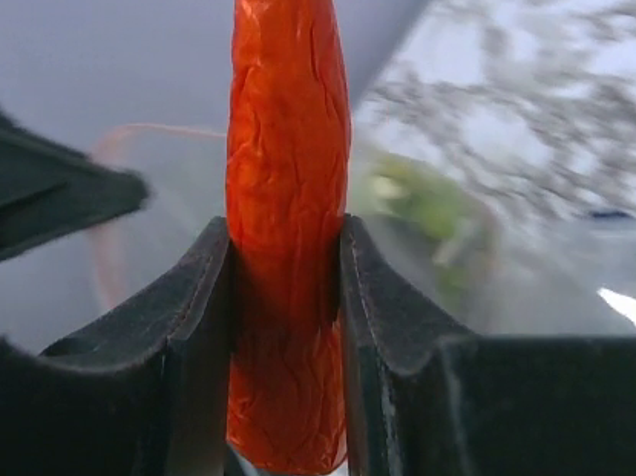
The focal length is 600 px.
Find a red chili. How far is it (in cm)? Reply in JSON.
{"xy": [285, 135], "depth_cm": 12.0}
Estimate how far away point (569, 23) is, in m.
0.55
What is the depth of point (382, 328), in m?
0.08
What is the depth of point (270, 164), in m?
0.12
